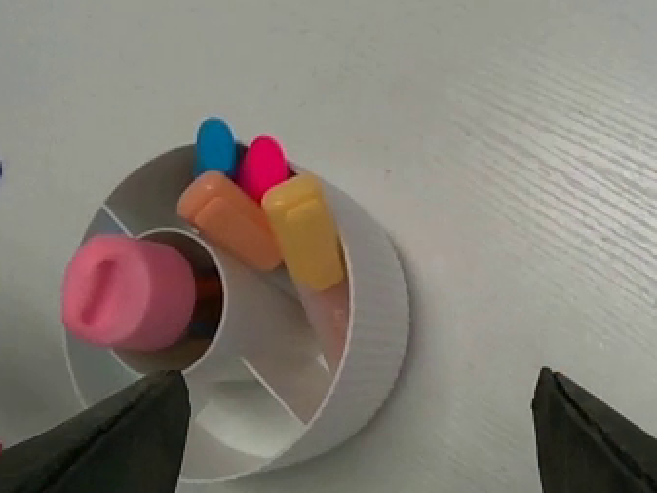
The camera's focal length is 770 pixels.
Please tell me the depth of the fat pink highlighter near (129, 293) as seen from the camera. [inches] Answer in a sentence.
The estimated depth of the fat pink highlighter near (129, 293) from the camera is 11.0 in.

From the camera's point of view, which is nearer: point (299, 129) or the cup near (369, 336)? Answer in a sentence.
Of the cup near (369, 336) and point (299, 129), the one nearer the lens is the cup near (369, 336).

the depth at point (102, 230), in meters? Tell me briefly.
The range from the camera to point (102, 230) is 0.370 m.

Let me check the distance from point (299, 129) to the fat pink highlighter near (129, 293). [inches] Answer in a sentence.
A straight line from point (299, 129) to the fat pink highlighter near (129, 293) would be 7.3 in long.

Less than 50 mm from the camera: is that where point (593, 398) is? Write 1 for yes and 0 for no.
0

